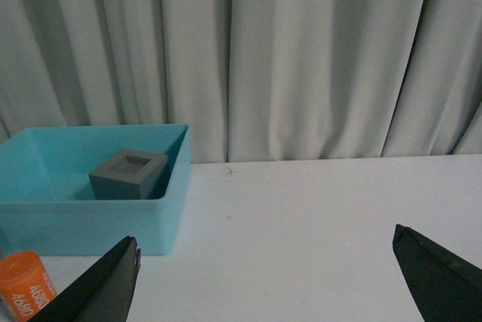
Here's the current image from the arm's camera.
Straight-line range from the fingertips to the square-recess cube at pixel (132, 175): 40.6 cm.
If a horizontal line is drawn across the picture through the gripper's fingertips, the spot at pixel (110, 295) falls below it.
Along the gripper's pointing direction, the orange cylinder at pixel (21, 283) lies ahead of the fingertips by 14.2 cm.
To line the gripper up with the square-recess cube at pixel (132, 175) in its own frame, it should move 15.2 cm left and 17.9 cm down.
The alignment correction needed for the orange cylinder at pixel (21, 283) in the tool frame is 21.8 cm left and 19.3 cm down.
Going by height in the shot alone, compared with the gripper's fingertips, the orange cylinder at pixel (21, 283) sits lower.
